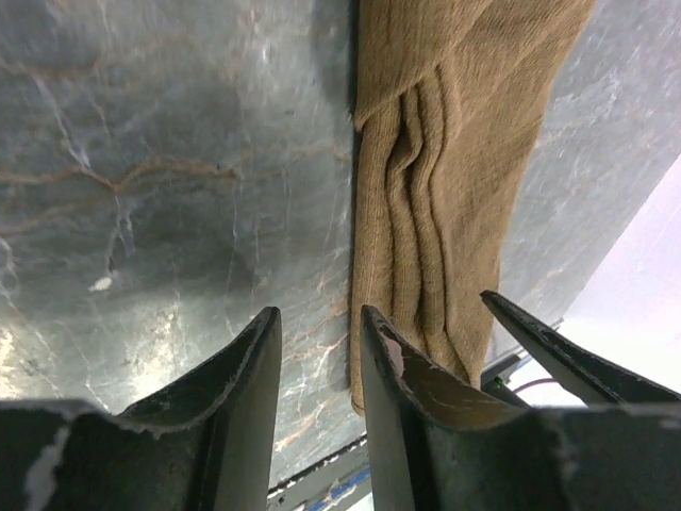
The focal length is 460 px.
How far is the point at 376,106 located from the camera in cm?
12.2

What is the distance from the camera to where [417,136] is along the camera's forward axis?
0.129 meters

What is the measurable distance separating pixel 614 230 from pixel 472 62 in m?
0.578

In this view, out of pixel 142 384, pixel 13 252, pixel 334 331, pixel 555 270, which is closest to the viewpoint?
pixel 13 252

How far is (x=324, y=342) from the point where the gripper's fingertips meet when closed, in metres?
0.059

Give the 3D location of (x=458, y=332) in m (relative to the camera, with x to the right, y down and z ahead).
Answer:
(0.055, 0.036, 0.218)

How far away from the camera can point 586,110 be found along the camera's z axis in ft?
0.896

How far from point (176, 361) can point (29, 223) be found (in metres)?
0.068

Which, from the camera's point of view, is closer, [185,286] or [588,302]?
[185,286]

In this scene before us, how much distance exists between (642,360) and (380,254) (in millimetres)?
701

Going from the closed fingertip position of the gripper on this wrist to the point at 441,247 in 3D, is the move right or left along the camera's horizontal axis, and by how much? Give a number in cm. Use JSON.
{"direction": "right", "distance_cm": 4.5}

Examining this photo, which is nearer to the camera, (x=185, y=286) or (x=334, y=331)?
(x=185, y=286)

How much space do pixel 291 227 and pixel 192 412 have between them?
0.083 metres

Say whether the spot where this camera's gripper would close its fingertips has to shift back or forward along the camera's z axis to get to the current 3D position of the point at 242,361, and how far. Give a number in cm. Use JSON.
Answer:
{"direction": "back", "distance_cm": 5.4}

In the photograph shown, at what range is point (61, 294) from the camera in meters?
0.101

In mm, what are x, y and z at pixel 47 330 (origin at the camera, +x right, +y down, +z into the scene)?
(-68, 17, 103)

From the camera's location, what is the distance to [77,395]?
121mm

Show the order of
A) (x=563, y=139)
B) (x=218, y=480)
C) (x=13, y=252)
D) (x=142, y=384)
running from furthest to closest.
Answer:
(x=563, y=139)
(x=142, y=384)
(x=13, y=252)
(x=218, y=480)

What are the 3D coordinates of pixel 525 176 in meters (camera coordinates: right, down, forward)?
(0.104, -0.045, 0.263)

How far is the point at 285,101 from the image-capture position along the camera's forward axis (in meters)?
0.115

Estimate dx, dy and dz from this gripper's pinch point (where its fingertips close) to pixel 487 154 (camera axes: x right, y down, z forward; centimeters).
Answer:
(6.1, -5.6, 2.1)

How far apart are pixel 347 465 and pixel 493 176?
25.5 cm

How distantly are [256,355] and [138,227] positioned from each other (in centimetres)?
4.1

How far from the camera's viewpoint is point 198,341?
0.144 meters

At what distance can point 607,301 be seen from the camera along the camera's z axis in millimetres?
720

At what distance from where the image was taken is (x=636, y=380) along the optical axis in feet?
0.510

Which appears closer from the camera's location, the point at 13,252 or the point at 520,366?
the point at 13,252
